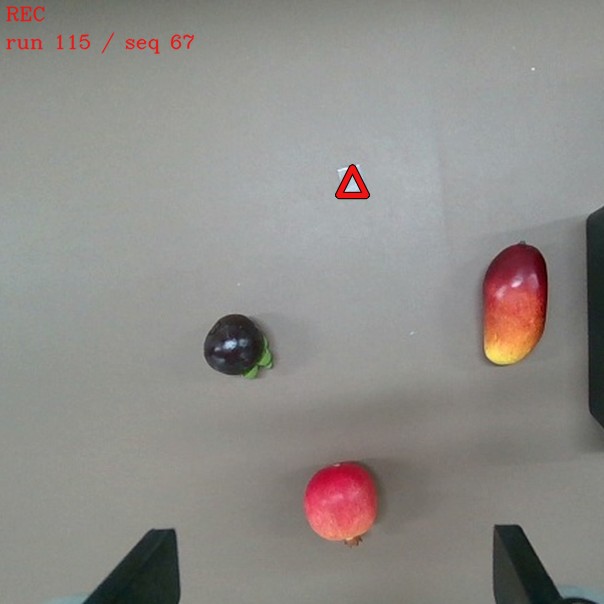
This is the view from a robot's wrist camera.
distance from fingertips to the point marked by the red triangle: 450 mm
